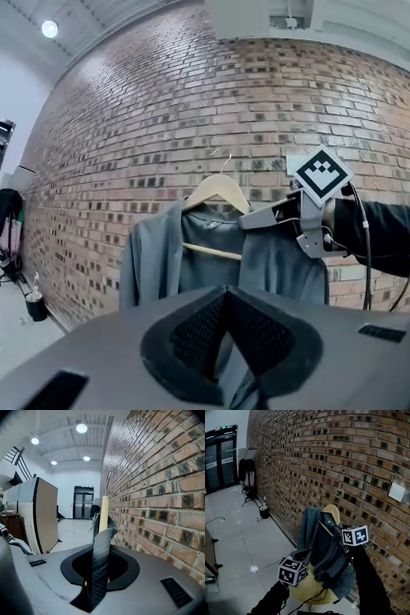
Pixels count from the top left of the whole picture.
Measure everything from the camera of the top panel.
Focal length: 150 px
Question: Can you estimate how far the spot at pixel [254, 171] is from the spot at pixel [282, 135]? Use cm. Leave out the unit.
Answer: 22.8

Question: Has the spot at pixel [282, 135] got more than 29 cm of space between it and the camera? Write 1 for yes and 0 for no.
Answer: 1

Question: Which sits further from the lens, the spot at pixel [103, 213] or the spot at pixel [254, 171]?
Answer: spot at pixel [103, 213]

